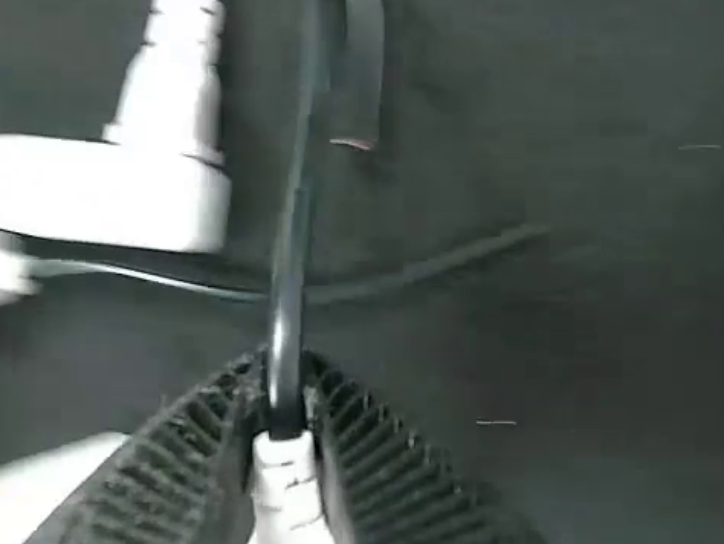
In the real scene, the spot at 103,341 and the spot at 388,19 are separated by one hundred twelve millimetres, point to point.
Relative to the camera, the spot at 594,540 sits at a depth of one hundred eighty-two millimetres.
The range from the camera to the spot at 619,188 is one hundred seventy-five millimetres.
